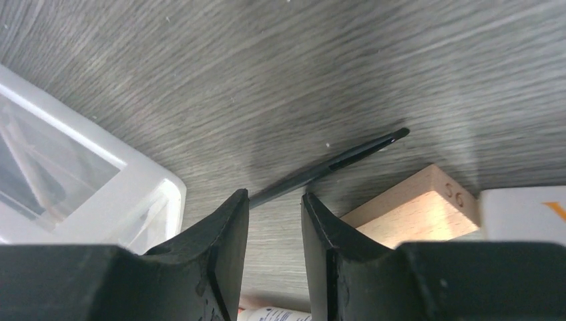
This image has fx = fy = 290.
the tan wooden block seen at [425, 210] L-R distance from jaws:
Right by 5.7 cm.
